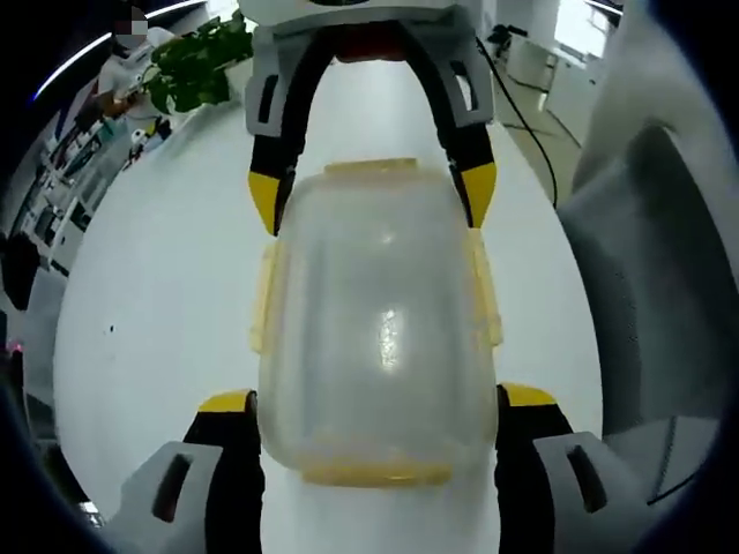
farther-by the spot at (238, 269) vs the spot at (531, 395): 0.130 m.
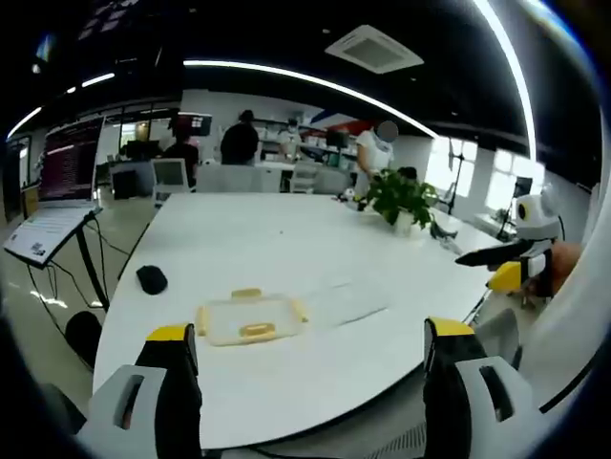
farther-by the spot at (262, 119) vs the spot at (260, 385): 4.177 m.
